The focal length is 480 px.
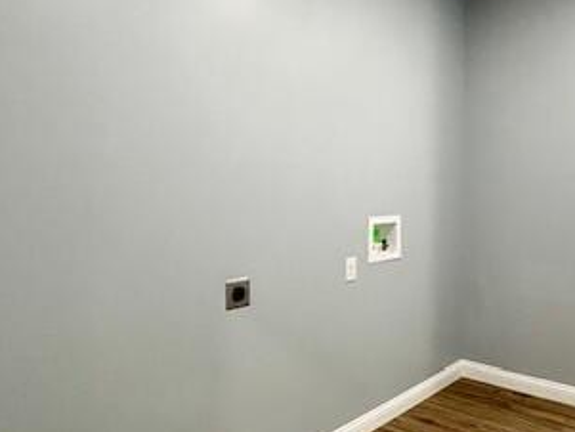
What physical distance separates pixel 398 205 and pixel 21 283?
6.14 ft

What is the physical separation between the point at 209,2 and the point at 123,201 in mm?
832

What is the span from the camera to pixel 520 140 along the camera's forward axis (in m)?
2.93

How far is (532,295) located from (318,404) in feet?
5.23

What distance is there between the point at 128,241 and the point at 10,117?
50 cm

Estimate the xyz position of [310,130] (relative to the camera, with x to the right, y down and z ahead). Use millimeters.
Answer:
(139, -403, 2290)

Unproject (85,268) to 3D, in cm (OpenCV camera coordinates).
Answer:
(-61, 17, 170)

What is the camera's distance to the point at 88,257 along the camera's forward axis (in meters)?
1.70

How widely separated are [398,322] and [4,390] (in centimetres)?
194

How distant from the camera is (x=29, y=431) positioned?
5.30 feet

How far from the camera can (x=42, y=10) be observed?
1589 mm

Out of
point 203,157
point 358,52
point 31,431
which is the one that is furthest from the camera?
point 358,52

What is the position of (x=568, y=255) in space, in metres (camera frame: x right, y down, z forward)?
(1.78, 0.25, 2.73)

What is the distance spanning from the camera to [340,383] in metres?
2.51

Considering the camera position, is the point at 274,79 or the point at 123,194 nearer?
the point at 123,194

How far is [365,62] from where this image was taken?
253 centimetres

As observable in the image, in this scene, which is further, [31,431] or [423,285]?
[423,285]

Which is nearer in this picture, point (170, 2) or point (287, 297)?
point (170, 2)

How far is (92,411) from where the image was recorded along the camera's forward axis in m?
1.73

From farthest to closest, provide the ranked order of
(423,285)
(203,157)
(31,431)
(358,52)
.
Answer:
1. (423,285)
2. (358,52)
3. (203,157)
4. (31,431)

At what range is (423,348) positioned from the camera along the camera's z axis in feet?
9.90

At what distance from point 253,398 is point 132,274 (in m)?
0.78

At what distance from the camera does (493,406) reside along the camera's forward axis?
2.83 metres
